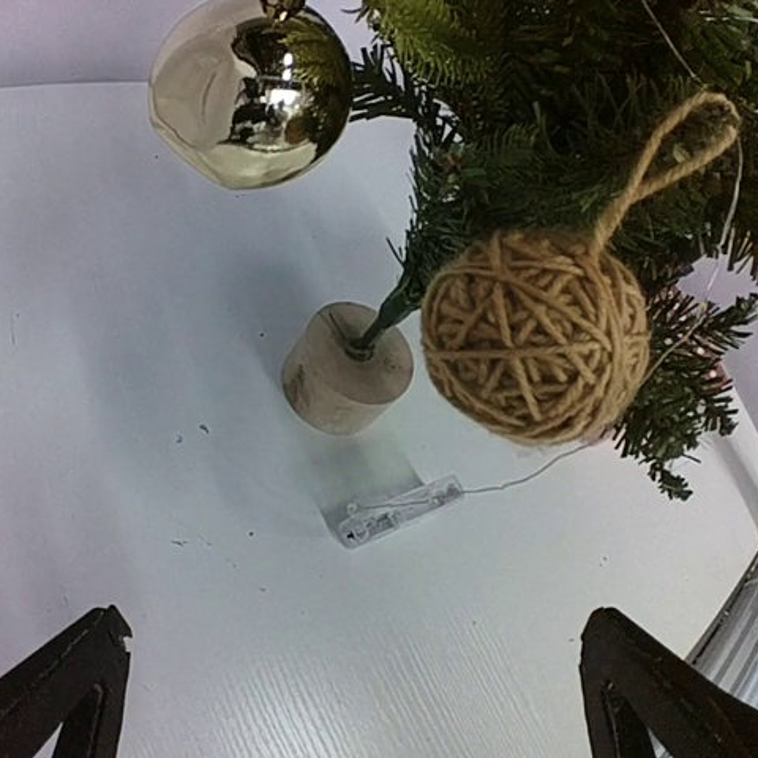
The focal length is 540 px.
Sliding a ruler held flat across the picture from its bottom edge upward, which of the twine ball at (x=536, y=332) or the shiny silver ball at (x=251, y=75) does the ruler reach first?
the twine ball
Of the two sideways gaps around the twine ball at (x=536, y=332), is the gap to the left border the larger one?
yes
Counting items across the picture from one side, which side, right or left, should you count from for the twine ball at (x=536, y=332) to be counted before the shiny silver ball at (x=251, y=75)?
right
